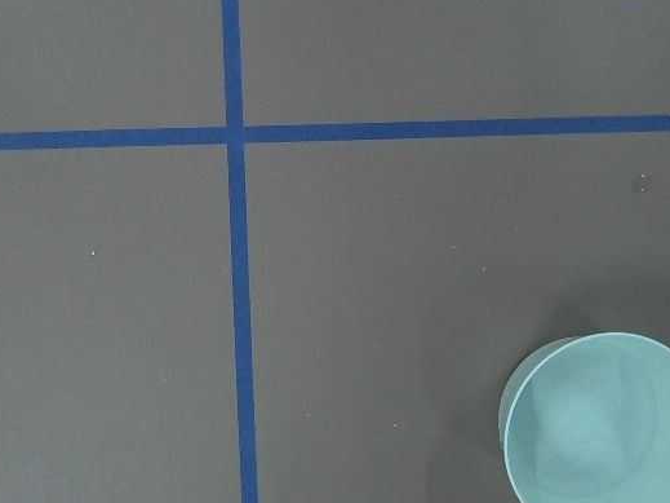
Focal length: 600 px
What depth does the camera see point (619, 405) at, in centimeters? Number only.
38.0

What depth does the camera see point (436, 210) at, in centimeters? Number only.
37.0

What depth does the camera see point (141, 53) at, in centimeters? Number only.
35.8

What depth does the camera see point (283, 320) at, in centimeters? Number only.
37.0

